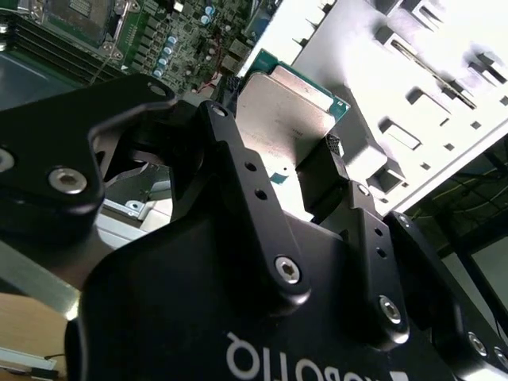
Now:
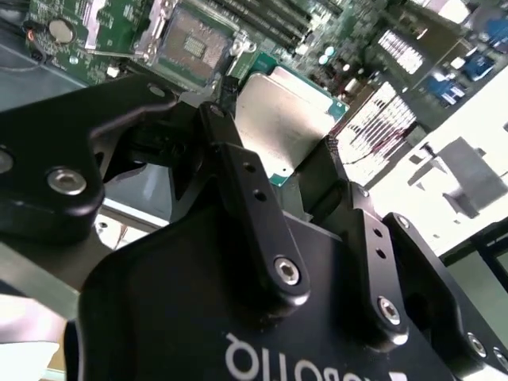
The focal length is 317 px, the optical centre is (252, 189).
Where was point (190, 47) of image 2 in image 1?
[76, 5]
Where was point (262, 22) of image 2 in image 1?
out of view
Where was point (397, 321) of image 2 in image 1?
on the gripper
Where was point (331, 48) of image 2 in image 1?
[211, 8]
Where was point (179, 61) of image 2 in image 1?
[68, 20]
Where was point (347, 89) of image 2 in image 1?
[233, 50]
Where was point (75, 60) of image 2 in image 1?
out of view
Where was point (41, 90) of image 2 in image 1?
out of view
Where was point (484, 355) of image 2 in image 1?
on the gripper
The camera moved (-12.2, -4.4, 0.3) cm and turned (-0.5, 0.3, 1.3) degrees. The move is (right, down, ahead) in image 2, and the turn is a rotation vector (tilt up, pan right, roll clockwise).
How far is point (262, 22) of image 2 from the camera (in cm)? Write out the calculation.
In image 1: out of view, so can't triangulate
Estimated depth ≈ 29.0 cm
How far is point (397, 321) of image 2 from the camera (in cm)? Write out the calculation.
In image 1: it moves with the camera, so can't triangulate
Estimated depth ≈ 7.5 cm
